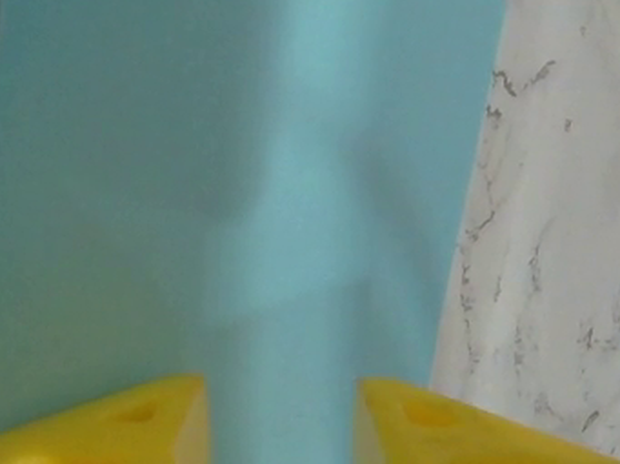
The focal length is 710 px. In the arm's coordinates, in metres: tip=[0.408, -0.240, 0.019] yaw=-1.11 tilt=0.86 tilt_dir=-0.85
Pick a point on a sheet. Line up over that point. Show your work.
Sheet: pixel (222, 124)
Spot straight below the gripper: (237, 389)
Error right in the image ~ -0.002 m
Error up in the image ~ 0.039 m
Image right, in the arm's axes = (cos(yaw), sin(yaw)) = (cos(-1.11), sin(-1.11)) = (0.445, -0.896)
Image up, in the arm's axes = (-sin(yaw), cos(yaw)) = (0.896, 0.445)
Move = error right * image right + error up * image up = -0.002 * (0.445, -0.896) + 0.039 * (0.896, 0.445) = (0.034, 0.019) m
Target = tip + move = (0.408, -0.240) + (0.034, 0.019) = (0.442, -0.221) m
Distance to move = sqrt(0.034**2 + 0.019**2) = 0.039 m
Lined up to begin with (within 0.02 m)? 0.039 >= 0.02, so no
